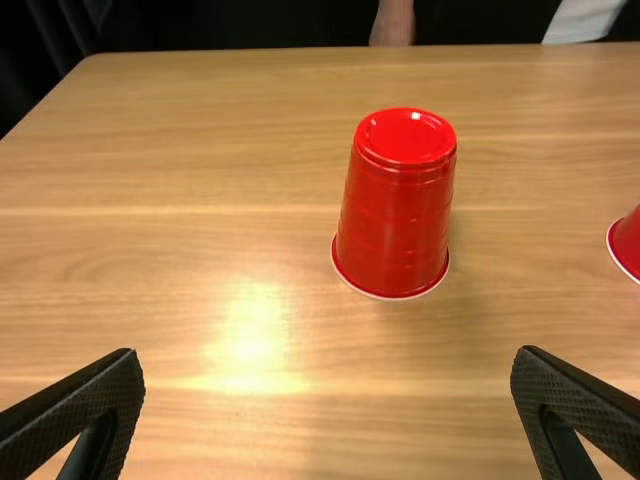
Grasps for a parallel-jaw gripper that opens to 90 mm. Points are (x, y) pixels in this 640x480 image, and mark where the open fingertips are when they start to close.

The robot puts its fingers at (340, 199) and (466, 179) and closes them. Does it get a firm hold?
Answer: Yes

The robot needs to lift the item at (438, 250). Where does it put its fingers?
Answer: [[331, 176], [470, 193]]

